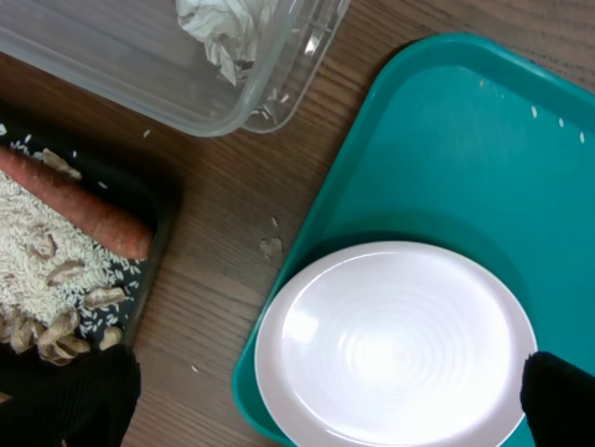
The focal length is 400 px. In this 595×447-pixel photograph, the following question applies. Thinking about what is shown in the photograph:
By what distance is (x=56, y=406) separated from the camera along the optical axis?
7.2 cm

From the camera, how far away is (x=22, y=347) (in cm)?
32.1

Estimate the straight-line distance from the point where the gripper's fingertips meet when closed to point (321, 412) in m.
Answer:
0.236

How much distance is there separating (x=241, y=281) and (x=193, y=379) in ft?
0.314

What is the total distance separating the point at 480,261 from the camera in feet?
0.841

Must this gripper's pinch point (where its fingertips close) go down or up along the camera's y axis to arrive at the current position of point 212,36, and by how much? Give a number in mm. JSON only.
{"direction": "up", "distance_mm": 128}

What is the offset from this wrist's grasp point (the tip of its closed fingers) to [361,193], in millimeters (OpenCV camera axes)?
(34, -54, 163)

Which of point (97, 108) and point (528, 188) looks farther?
point (97, 108)

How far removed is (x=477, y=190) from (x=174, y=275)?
217 mm

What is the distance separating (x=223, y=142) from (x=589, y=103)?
0.218 metres

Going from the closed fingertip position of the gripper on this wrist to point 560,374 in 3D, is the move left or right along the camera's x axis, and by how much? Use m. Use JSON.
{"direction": "right", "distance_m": 0.046}

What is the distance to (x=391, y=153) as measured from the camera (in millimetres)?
248

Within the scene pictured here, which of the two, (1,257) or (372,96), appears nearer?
(372,96)

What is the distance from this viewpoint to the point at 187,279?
0.980 ft

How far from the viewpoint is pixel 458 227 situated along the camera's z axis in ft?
0.830

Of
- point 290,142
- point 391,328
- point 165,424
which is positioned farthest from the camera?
point 165,424

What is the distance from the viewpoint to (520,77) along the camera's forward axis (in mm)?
216

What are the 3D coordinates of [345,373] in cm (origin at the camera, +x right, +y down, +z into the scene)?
(3.6, 11.0, 29.4)

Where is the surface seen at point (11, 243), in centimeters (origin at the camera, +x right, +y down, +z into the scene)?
(-20.3, 1.5, 30.4)

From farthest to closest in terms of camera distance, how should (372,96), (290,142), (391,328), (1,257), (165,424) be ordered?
1. (165,424)
2. (1,257)
3. (391,328)
4. (290,142)
5. (372,96)

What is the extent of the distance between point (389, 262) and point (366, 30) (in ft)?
0.472

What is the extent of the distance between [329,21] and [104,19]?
5.51 inches

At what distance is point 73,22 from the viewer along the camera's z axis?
26.3 centimetres

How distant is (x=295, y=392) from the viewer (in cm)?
30.0

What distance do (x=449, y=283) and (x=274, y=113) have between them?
0.158 metres

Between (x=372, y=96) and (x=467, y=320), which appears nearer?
(x=372, y=96)

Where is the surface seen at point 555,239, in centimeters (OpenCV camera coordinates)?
(16.6, 1.0, 24.4)
